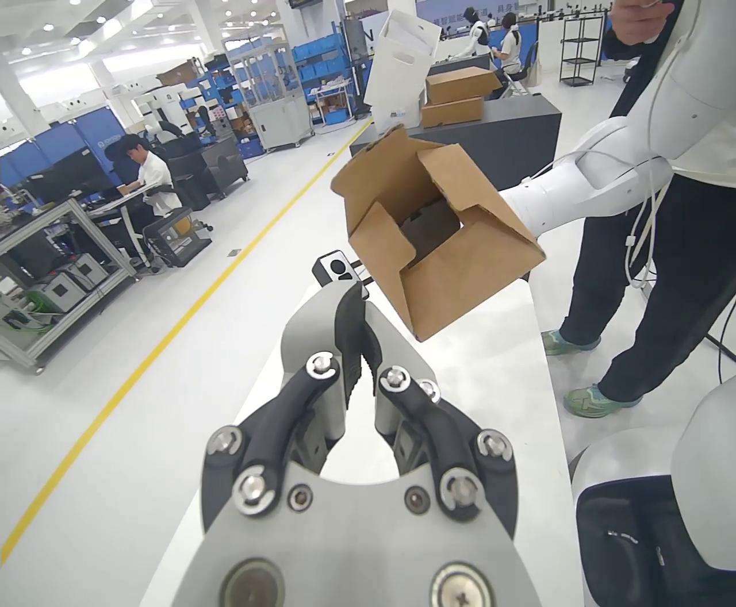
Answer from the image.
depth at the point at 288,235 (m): 2.64
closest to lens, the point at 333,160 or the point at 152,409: point at 152,409
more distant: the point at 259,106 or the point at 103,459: point at 259,106
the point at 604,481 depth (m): 0.61
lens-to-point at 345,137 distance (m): 5.10
